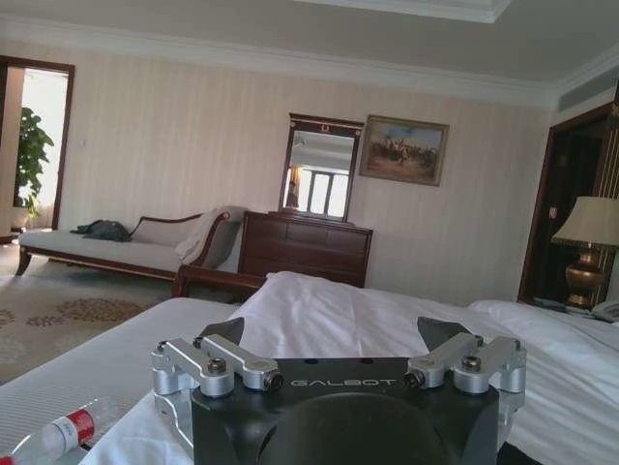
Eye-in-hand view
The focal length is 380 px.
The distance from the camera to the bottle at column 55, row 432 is 26.7 inches.
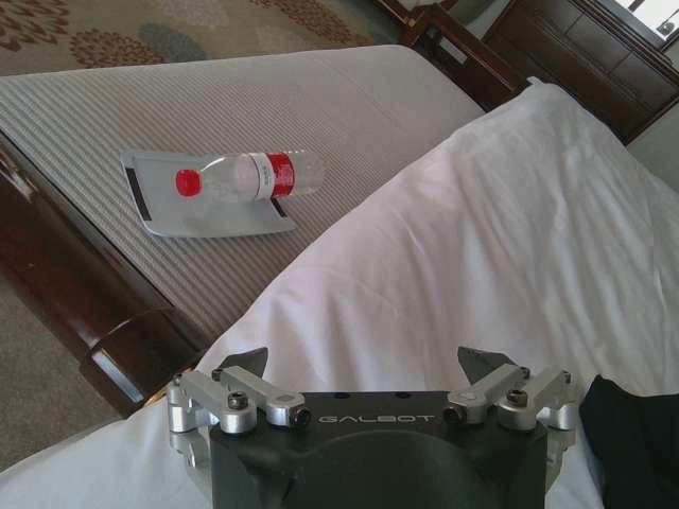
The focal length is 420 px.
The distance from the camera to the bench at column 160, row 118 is 24.0 inches.
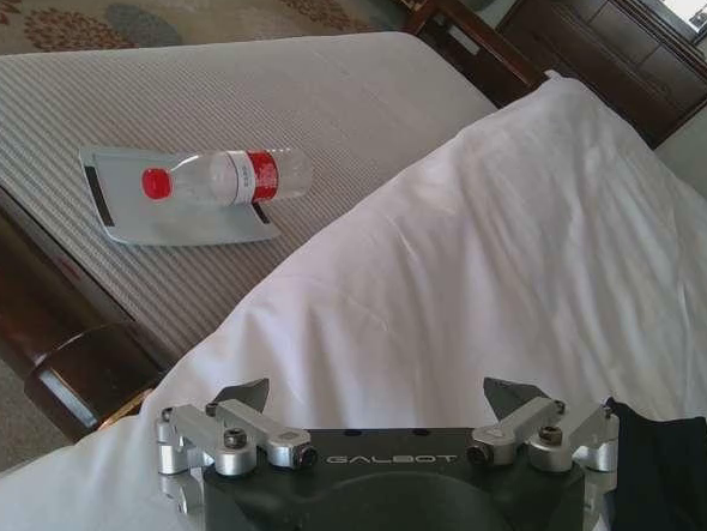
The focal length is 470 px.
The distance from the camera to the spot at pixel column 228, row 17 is 75.8 inches.
